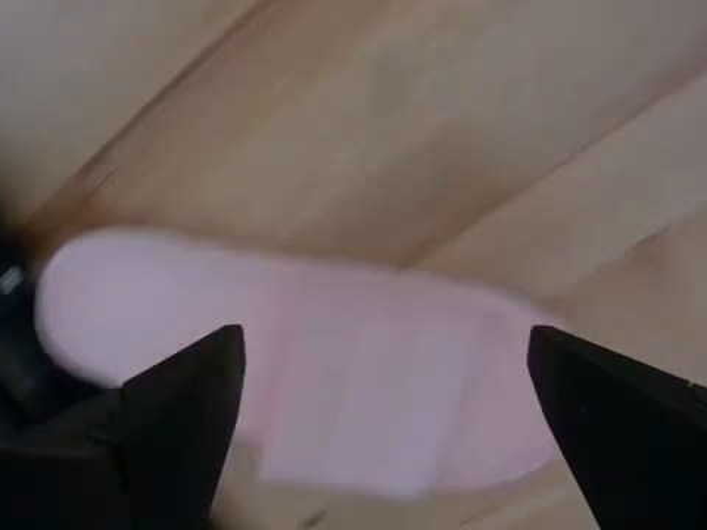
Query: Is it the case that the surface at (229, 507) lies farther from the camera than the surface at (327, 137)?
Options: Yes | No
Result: Yes
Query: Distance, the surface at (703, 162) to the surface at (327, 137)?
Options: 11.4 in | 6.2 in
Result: 6.2 in
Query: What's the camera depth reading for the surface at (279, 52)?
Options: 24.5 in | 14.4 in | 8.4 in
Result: 8.4 in
